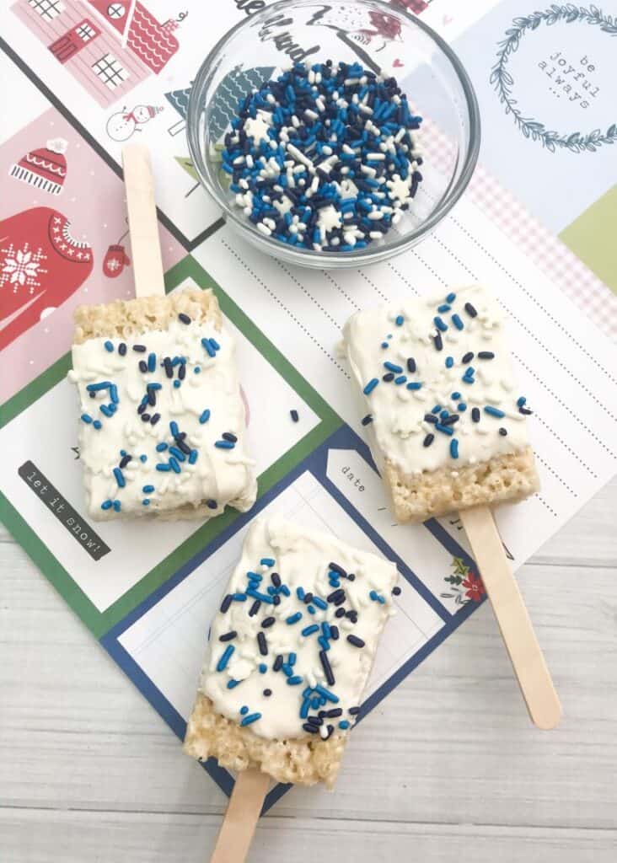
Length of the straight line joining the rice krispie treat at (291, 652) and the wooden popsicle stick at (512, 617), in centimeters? 6.5 cm
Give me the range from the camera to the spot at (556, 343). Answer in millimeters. 395 mm
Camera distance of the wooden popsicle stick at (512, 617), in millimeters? 372 mm
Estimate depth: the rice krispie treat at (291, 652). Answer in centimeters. 36.2 cm
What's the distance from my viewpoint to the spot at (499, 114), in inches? 15.9 in
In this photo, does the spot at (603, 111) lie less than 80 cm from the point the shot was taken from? yes
